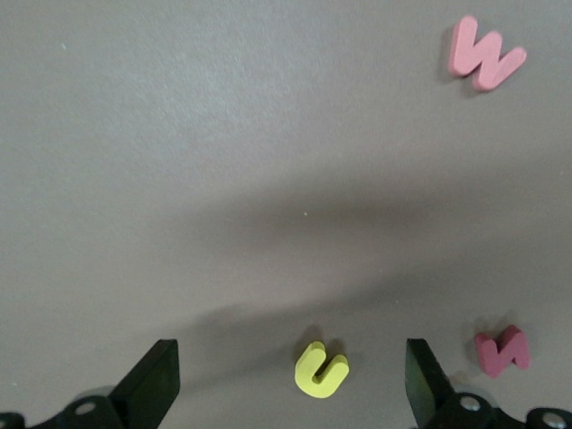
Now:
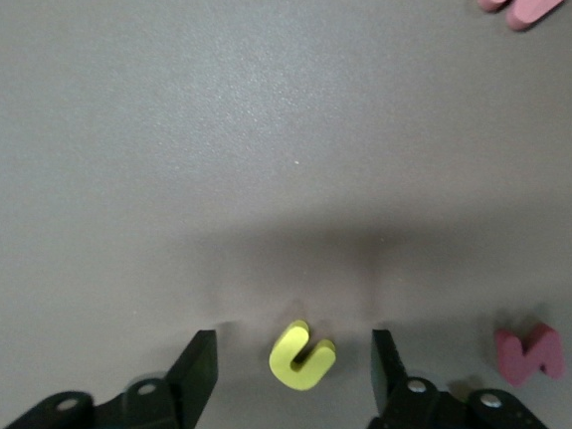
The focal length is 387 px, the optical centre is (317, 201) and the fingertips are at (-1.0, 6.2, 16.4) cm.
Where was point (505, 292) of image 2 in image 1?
[482, 303]
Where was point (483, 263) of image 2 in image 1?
[464, 282]
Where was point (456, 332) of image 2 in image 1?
[445, 338]
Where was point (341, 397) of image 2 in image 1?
[354, 399]
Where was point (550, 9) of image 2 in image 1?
[507, 76]
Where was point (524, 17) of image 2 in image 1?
[487, 83]
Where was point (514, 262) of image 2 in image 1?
[488, 279]
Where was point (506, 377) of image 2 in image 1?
[486, 371]
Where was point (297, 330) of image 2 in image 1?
[316, 351]
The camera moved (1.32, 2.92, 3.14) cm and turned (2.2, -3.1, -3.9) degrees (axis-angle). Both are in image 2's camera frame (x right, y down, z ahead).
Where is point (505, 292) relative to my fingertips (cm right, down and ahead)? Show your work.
Match in image 1: (482, 303)
Lens distortion: small
With the camera's turn undone = (482, 303) rotated by (-2.2, 3.1, 3.9) degrees = (501, 334)
Disparity in y = 334 − 292 = 42 px
Pixels from centre = 334 − 201 = 133 px
Depth = (focal length × move down − pixels from centre × move ahead) / disparity = (387 × 2.92 − 133 × 3.14) / 42 = (1130.04 − 417.62) / 42 = 712.42 / 42 = 17.0 cm
Right of the camera = (x − centre x) × depth / focal length = (505 − 317) × 17.0 / 387 = 8.3 cm
Down from the camera = (y − centre y) × depth / focal length = (292 − 201) × 17.0 / 387 = 4.0 cm
From the fingertips = (right, down, depth) − fingertips = (8.3, 4.0, 17.0) − (-1.0, 6.2, 16.4) = (9.3, -2.2, 0.6) cm
Is that point where the fingertips would close? no
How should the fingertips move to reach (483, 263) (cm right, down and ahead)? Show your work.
Match in image 1: (464, 282)
Lens distortion: small
With the camera's turn undone = (464, 282) rotated by (-2.2, 3.1, 3.9) degrees = (483, 311)
Disparity in y = 311 − 263 = 48 px
Pixels from centre = 311 − 201 = 110 px
Depth = (focal length × move down − pixels from centre × move ahead) / disparity = (387 × 2.92 − 110 × 3.14) / 48 = (1130.04 − 345.4) / 48 = 784.64 / 48 = 16.3 cm
Right of the camera = (x − centre x) × depth / focal length = (483 − 317) × 16.3 / 387 = 7.0 cm
Down from the camera = (y − centre y) × depth / focal length = (263 − 201) × 16.3 / 387 = 2.6 cm
From the fingertips = (right, down, depth) − fingertips = (7.0, 2.6, 16.3) − (-1.0, 6.2, 16.4) = (8.0, -3.6, -0.1) cm
Is that point where the fingertips would close? no
